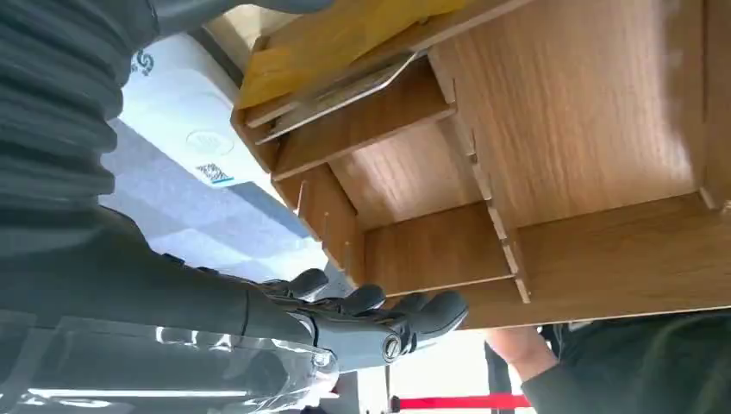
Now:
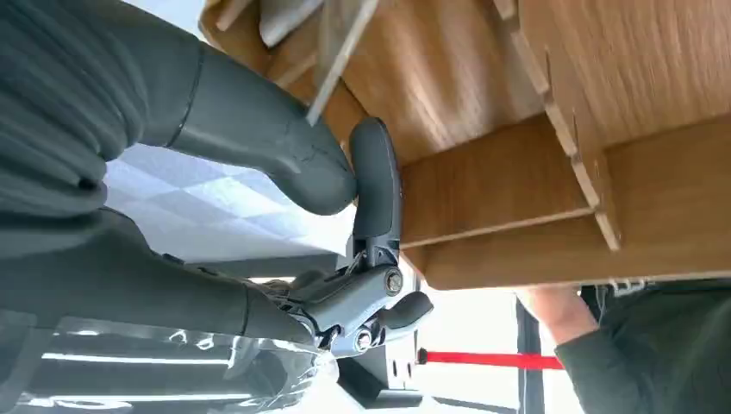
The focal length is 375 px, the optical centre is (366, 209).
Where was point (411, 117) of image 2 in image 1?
[374, 195]
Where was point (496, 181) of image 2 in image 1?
[445, 246]
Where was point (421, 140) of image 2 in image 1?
[383, 212]
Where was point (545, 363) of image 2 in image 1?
[515, 402]
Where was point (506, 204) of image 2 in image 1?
[453, 265]
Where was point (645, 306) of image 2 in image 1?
[596, 338]
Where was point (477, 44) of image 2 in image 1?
[421, 144]
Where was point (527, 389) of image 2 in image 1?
out of view
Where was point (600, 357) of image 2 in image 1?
[561, 390]
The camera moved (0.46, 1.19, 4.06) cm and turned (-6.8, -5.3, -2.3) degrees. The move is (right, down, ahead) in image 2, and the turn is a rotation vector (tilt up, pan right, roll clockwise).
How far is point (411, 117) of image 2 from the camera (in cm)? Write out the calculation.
Same point in image 1: (374, 195)
Lens distortion: small
With the camera's turn undone = (374, 195) rotated by (6.8, 5.3, 2.3) degrees = (411, 151)
Disparity in y = 151 - 117 = 34 px
Pixels from centre = 151 - 209 = -58 px
Depth = (focal length · move down - pixels from centre · move ahead) / disparity = (375 · 1.19 - (-58) · 4.06) / 34 = (446.25 - (-235.48)) / 34 = 681.73 / 34 = 20.1 cm
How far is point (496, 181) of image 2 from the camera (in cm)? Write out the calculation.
Same point in image 1: (445, 246)
Lens distortion: small
With the camera's turn undone = (445, 246) rotated by (6.8, 5.3, 2.3) degrees = (481, 206)
Disparity in y = 206 - 181 = 25 px
Pixels from centre = 206 - 209 = -3 px
Depth = (focal length · move down - pixels from centre · move ahead) / disparity = (375 · 1.19 - (-3) · 4.06) / 25 = (446.25 - (-12.18)) / 25 = 458.43 / 25 = 18.3 cm
